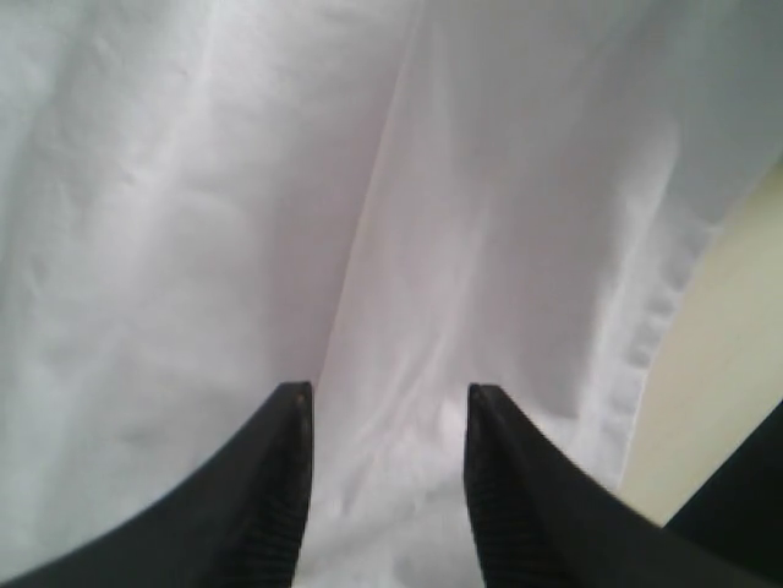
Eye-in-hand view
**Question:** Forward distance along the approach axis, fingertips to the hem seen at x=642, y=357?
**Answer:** 4.4 in

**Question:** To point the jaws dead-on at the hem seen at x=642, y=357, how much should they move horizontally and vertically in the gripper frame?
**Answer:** right 3.9 in and down 1.8 in

